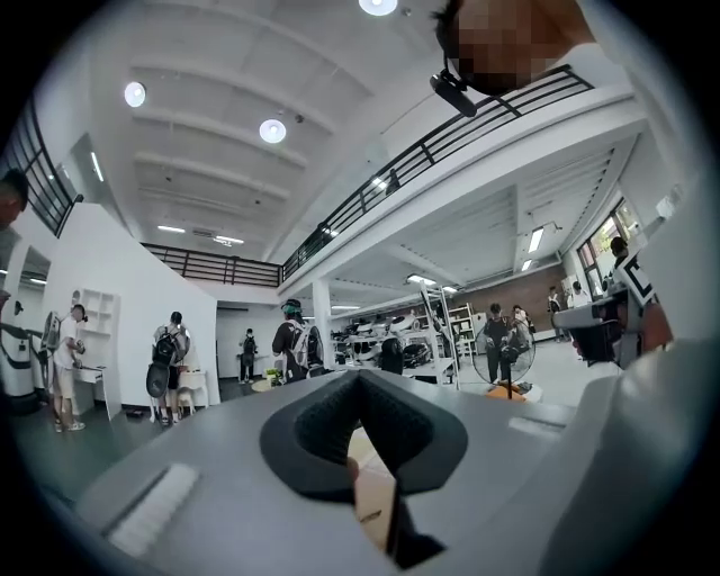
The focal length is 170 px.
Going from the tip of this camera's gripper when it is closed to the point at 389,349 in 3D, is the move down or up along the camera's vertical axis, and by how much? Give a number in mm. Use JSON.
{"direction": "down", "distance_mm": 547}

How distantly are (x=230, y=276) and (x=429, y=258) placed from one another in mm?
5167

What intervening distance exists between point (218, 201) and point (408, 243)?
20.955ft

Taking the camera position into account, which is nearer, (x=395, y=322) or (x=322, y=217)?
(x=395, y=322)

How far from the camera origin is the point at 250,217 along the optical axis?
5681 millimetres

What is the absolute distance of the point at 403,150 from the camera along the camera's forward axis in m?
2.310

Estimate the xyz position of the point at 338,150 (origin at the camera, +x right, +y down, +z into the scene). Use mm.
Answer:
(-518, -3282, 3391)

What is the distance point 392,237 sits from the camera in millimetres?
2106

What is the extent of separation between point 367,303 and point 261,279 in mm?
3687

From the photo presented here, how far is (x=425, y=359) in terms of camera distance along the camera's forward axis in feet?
6.449

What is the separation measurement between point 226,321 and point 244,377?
5.641ft

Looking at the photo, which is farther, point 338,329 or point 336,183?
point 336,183

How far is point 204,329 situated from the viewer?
91.61 inches

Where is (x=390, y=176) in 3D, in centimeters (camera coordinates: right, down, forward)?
(48.6, -174.6, 235.8)

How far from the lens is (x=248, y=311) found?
471.7 cm

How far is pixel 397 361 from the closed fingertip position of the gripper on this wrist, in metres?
1.566

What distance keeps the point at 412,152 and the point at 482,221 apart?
1.564 m

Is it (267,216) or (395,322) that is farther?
(267,216)

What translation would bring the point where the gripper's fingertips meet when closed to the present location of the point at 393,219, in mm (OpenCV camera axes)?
(406, -894, 1897)

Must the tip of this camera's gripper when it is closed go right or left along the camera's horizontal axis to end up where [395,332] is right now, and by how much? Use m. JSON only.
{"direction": "right", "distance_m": 0.414}

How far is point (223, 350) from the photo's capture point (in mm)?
3921

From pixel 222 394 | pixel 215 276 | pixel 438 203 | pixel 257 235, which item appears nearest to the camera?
pixel 438 203

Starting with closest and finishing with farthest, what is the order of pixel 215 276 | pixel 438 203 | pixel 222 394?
pixel 438 203
pixel 222 394
pixel 215 276

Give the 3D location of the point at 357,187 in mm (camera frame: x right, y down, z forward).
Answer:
(-91, -3483, 5398)

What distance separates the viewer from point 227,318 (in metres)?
4.233

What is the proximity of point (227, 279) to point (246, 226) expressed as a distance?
3.278m

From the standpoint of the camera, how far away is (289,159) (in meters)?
4.005
